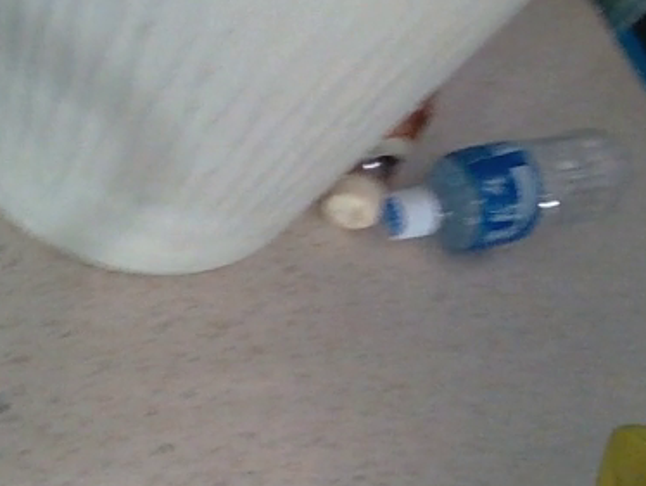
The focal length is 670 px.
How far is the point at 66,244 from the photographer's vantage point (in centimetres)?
30.6

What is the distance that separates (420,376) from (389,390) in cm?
2.5

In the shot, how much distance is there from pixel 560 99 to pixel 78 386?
50.4 centimetres

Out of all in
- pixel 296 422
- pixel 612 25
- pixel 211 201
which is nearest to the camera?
pixel 211 201

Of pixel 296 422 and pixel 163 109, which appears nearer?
pixel 163 109

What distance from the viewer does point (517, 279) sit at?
466mm

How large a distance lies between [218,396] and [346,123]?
146 mm

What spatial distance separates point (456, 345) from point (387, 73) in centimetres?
22.4

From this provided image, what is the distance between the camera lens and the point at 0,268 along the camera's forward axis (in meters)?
0.293

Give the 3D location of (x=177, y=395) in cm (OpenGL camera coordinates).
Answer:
(-6.7, -6.9, -30.7)

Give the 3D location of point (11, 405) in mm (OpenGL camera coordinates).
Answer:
(-128, -67, -268)

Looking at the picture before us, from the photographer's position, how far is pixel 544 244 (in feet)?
1.641

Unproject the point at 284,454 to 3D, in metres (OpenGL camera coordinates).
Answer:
(-0.019, -0.098, -0.319)

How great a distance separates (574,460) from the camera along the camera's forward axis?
408 mm

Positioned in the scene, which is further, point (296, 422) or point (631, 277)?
point (631, 277)

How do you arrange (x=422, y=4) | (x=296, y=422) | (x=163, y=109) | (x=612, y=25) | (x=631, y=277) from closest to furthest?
1. (x=422, y=4)
2. (x=163, y=109)
3. (x=296, y=422)
4. (x=631, y=277)
5. (x=612, y=25)

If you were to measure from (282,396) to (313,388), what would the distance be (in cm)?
1.9

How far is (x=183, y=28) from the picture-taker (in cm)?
19.1

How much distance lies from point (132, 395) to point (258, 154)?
0.415ft

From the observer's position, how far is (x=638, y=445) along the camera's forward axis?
0.296 ft

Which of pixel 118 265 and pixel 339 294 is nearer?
pixel 118 265

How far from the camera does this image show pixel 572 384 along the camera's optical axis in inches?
17.31

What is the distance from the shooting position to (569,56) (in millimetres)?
681
